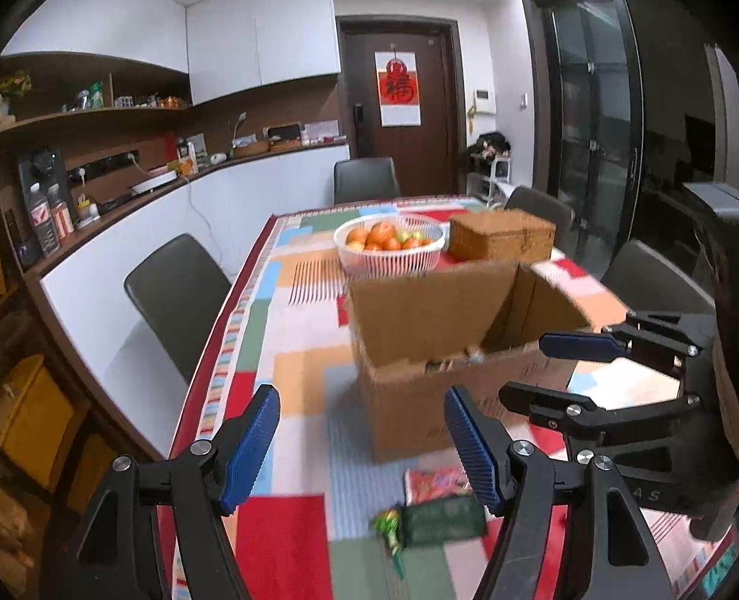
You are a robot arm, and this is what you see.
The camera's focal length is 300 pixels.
<question>camera to the brown wicker box at (503, 239) longer than camera to pixel (316, 506)?
(A) No
(B) Yes</question>
<answer>(B) Yes</answer>
<question>camera to pixel (353, 213) longer than camera to the red-pink pack at (435, 482)?
(A) No
(B) Yes</question>
<answer>(B) Yes</answer>
<question>camera to the small green wrapped candy at (388, 526) longer than camera to pixel (194, 329)?
(A) No
(B) Yes</question>
<answer>(A) No</answer>
<question>Distance of pixel (336, 539) from the lens?
(A) 10.1 cm
(B) 22.0 cm</question>
<answer>(B) 22.0 cm</answer>
<question>Estimate the camera's range to the open cardboard box at (414, 400).
(A) 83.5 cm
(B) 12.0 cm
(C) 43.7 cm
(D) 22.9 cm</question>
<answer>(D) 22.9 cm</answer>
<question>Pixel (460, 194) and the dark green snack pack at (443, 519): which one is nearer to the camera?
(A) the dark green snack pack at (443, 519)
(B) pixel (460, 194)</question>
<answer>(A) the dark green snack pack at (443, 519)</answer>
